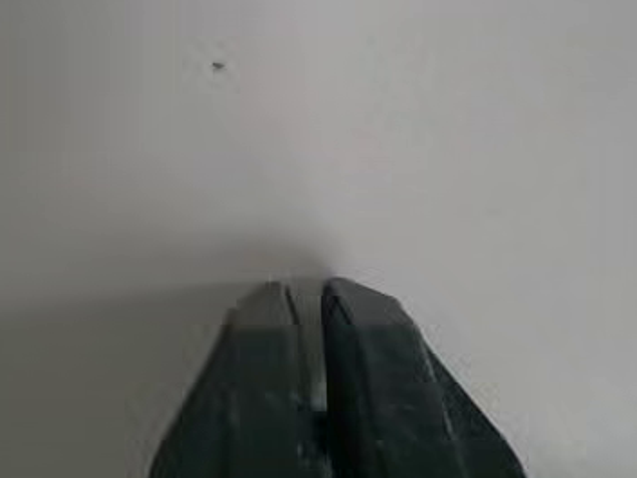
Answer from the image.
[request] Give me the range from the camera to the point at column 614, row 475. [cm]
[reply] 9.6 cm.
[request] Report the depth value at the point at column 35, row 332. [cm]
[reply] 9.8 cm.
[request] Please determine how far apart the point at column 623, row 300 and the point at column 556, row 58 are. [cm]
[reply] 3.4 cm.
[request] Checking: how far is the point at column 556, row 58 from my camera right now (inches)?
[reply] 4.0 in.
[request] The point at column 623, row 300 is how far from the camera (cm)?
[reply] 9.9 cm.
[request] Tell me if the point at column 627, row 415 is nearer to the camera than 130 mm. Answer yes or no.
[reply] Yes.
